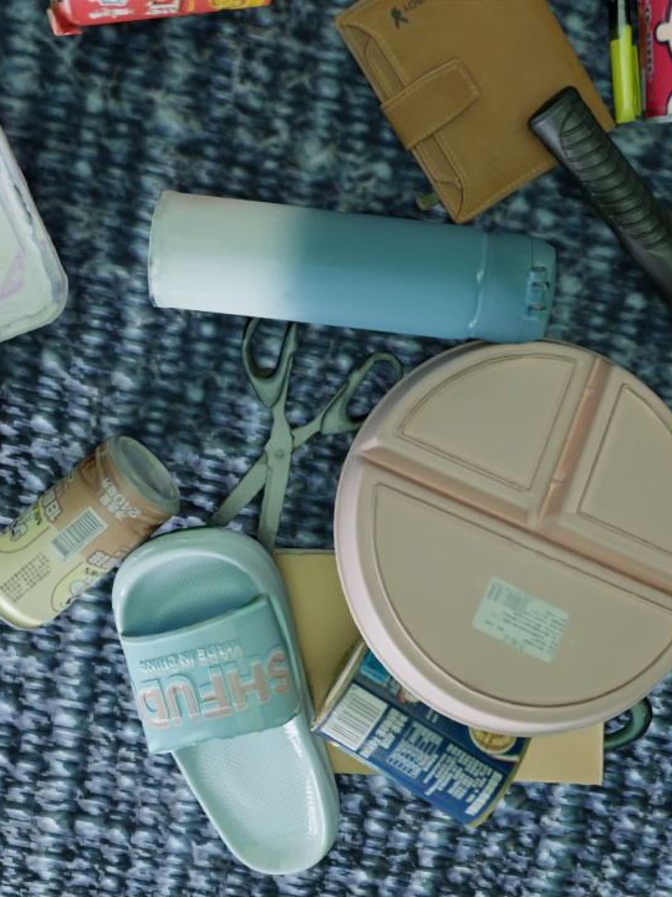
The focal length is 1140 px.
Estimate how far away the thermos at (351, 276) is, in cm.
62.7
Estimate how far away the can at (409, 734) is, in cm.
66.1
